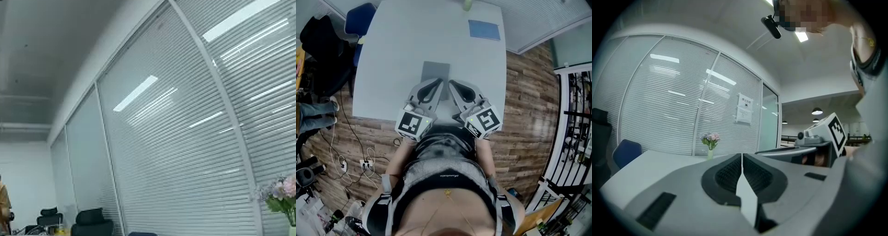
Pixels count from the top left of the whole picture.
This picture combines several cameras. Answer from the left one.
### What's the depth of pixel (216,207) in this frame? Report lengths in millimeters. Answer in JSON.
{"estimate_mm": 773}

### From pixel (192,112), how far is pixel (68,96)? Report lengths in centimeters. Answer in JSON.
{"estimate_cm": 209.9}

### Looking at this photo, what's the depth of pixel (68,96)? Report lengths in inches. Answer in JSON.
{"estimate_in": 96.8}

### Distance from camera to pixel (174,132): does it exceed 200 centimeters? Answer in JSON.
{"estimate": false}

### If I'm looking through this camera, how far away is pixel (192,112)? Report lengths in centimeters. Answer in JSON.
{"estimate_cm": 98.9}

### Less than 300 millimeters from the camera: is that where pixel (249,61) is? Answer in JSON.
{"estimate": false}

